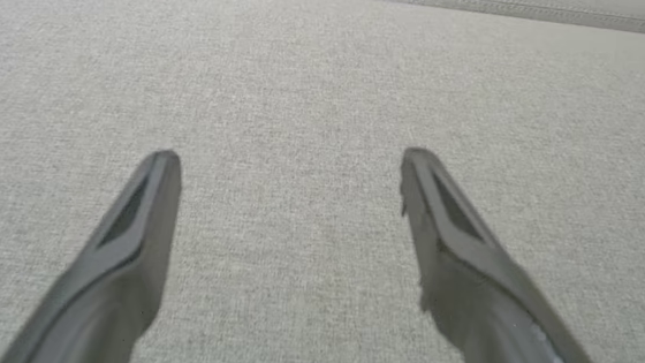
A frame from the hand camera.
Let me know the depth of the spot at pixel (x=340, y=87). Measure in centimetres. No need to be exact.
Close to 33 cm.
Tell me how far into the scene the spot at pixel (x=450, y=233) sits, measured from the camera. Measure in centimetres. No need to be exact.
About 9 cm.
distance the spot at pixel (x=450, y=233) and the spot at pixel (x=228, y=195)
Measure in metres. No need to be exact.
That's roughly 0.17 m.
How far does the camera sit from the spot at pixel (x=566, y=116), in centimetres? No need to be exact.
Its depth is about 33 cm.
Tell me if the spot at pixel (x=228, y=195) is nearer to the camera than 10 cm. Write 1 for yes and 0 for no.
0
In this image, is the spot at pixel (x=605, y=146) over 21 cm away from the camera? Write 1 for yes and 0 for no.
1
